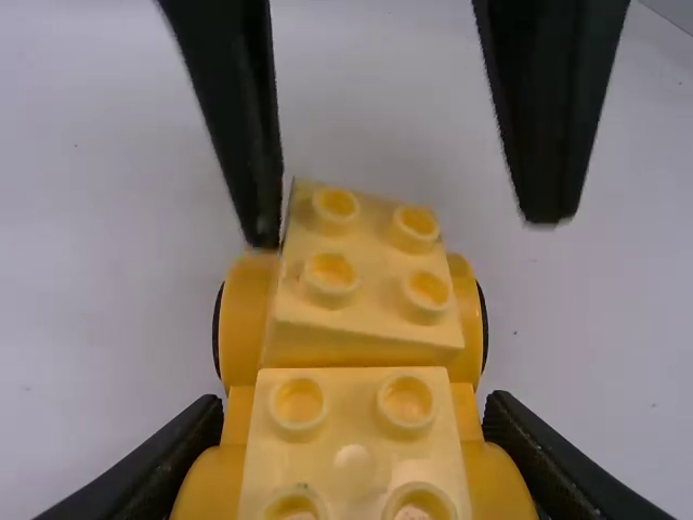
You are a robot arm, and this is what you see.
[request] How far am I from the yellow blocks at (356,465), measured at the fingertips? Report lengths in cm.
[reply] 3.8 cm
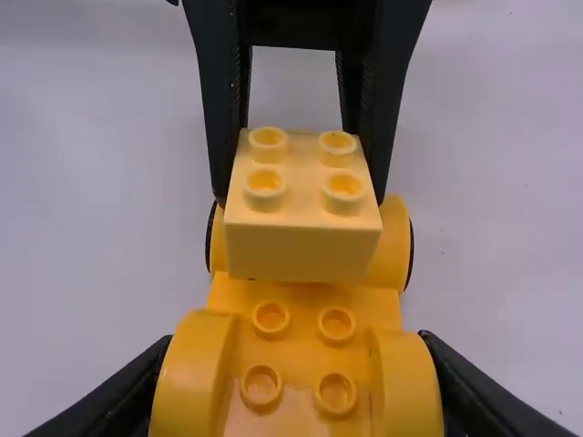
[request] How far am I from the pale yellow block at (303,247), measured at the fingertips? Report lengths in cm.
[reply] 3.3 cm
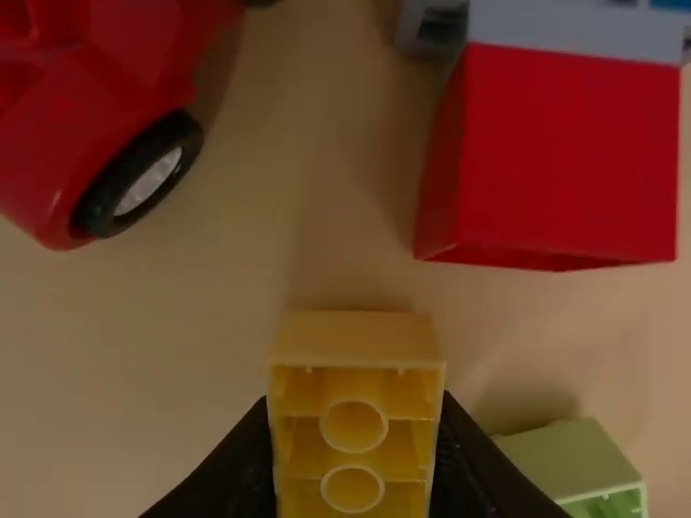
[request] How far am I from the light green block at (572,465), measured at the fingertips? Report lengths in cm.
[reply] 4.7 cm
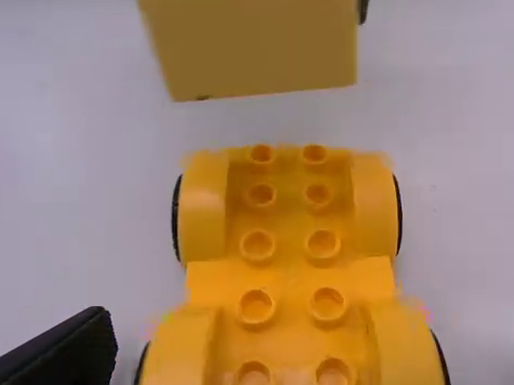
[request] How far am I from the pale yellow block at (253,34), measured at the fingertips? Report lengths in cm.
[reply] 6.4 cm
